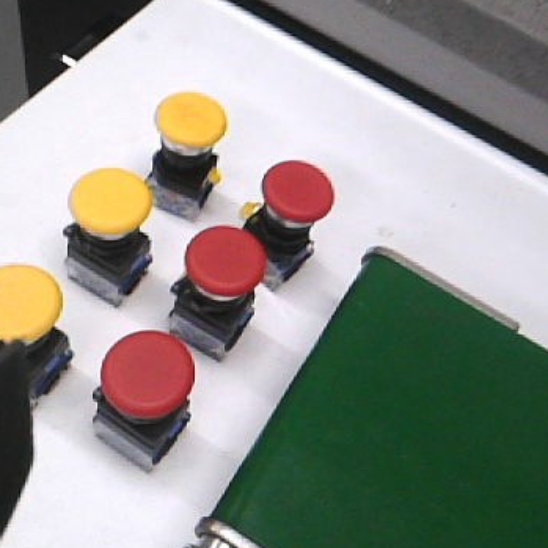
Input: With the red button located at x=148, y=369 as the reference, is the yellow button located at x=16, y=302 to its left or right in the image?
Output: left
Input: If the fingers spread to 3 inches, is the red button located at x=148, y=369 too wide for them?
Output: no
